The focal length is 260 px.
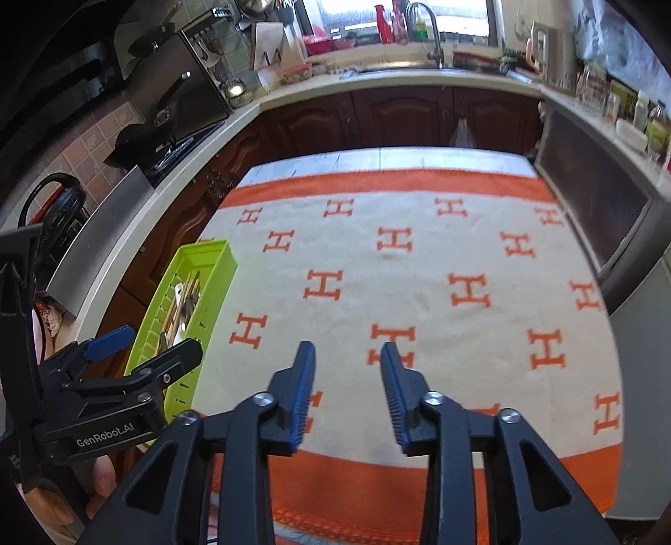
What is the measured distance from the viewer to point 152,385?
0.301 feet

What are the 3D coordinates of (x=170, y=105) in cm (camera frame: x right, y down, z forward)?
(-53.1, -54.7, 48.0)

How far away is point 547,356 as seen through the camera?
0.20 metres

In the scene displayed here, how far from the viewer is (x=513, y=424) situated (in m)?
0.05

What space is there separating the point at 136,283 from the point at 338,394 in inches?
18.78

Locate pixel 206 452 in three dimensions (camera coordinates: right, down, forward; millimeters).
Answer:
(-42, 50, 57)

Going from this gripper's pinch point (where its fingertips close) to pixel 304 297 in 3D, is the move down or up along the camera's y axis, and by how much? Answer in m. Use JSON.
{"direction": "up", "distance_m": 0.025}

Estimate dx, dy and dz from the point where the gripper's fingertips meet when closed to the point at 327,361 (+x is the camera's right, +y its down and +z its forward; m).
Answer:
(-0.021, 0.039, 0.130)

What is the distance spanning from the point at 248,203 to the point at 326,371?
0.38 meters

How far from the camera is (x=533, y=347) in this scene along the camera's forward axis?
0.21m

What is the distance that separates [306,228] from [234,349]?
0.21m

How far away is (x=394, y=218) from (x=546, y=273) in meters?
0.23

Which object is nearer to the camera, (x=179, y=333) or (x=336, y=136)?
(x=179, y=333)

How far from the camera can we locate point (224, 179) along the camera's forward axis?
668mm

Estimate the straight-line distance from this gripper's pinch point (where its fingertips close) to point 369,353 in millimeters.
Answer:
131

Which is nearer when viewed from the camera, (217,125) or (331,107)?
(217,125)

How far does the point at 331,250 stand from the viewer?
347 mm

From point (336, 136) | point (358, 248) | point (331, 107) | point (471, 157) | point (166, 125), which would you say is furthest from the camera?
point (336, 136)

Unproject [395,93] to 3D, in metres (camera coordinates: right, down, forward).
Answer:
(0.167, -0.679, 0.699)

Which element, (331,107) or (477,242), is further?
(331,107)

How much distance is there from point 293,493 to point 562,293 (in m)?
0.37

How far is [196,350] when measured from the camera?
13.9 centimetres

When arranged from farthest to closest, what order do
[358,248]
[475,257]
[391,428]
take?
1. [358,248]
2. [475,257]
3. [391,428]

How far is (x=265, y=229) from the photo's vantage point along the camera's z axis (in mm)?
406

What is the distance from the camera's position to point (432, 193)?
37.8 centimetres

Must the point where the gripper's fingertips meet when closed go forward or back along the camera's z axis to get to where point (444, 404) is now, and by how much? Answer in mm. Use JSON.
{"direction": "back", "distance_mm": 62}

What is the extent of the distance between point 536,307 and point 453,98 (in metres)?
0.83
